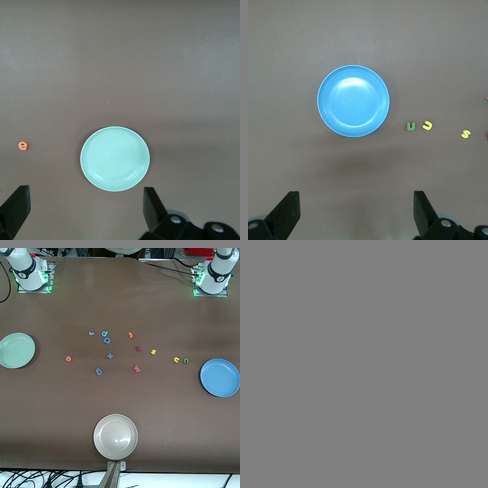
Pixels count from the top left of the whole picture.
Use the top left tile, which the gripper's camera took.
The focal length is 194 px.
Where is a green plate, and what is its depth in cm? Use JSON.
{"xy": [115, 158], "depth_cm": 57.1}
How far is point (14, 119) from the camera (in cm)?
55.6
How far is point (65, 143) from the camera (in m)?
0.568
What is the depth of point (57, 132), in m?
0.561
